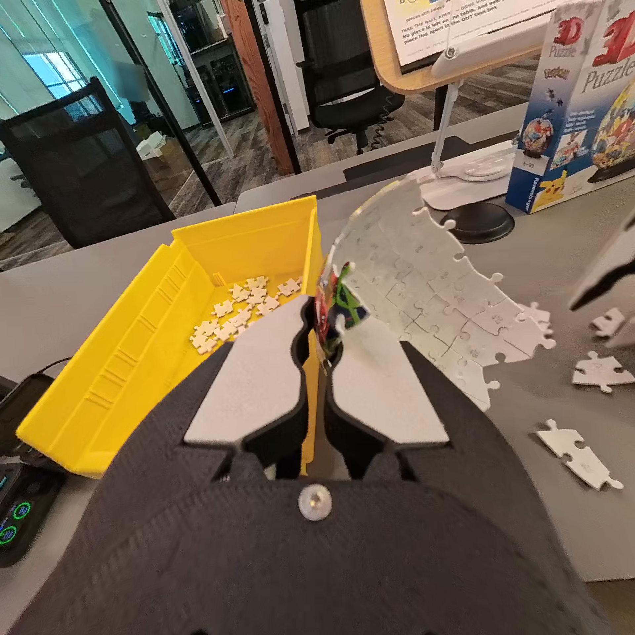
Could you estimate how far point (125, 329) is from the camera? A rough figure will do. 11 inches
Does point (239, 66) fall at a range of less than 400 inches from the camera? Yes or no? yes
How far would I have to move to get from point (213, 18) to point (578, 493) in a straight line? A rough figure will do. 262 inches
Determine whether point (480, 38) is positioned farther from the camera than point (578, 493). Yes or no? yes
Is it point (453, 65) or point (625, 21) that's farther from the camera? point (453, 65)
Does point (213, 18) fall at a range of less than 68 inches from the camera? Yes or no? no
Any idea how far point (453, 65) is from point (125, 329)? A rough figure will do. 19 inches
